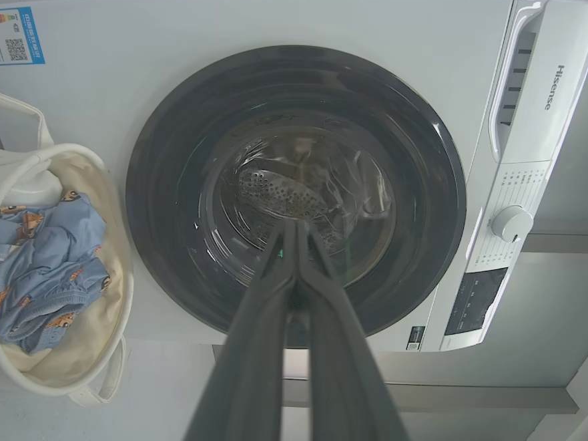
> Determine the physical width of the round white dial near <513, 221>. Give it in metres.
I'd estimate 0.052 metres.
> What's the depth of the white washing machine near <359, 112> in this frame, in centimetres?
I'd say 43.5 centimetres.
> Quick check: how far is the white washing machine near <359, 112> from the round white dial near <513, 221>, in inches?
Approximately 11.4 inches.
